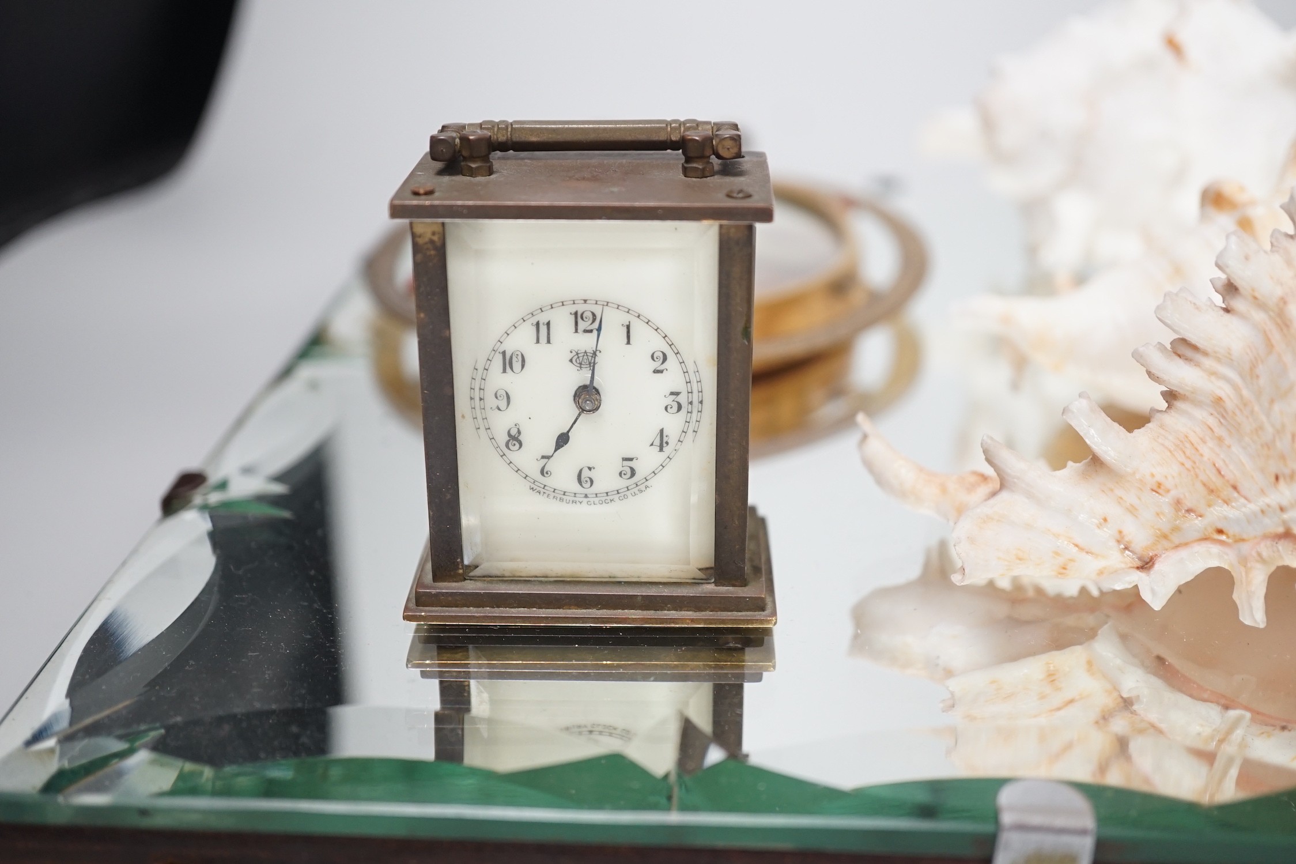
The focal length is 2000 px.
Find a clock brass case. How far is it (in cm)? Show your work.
Location: (589, 195)
Edges: (581, 124), (600, 626)
Size in pixels = √((600 - 581)² + (626 - 124)²) = 502 px
Physical size ≈ 8.0 cm
Distance from the camera = focal length · physical size / size in pixels = 2000 · 8.0 / 502 = 31.9 cm
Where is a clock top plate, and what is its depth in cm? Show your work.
Location: (587, 189)
Edges: (398, 189), (771, 189)
Size in pixels = 771 - 398 = 373 px
Physical size ≈ 5.8 cm
Distance from the camera = focal length · physical size / size in pixels = 2000 · 5.8 / 373 = 31.1 cm
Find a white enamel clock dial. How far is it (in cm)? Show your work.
Location: (584, 396)
Edges: (575, 223), (594, 578)
Size in pixels = √((594 - 575)² + (578 - 223)²) = 356 px
Physical size ≈ 5.8 cm
Distance from the camera = focal length · physical size / size in pixels = 2000 · 5.8 / 356 = 32.6 cm
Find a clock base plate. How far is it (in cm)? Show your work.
Location: (601, 599)
Edges: (404, 606), (773, 591)
Size in pixels = √((773 - 404)² + (606 - 591)²) = 369 px
Physical size ≈ 6.2 cm
Distance from the camera = focal length · physical size / size in pixels = 2000 · 6.2 / 369 = 33.6 cm
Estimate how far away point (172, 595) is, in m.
0.358
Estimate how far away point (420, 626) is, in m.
0.347
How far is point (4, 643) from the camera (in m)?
0.421
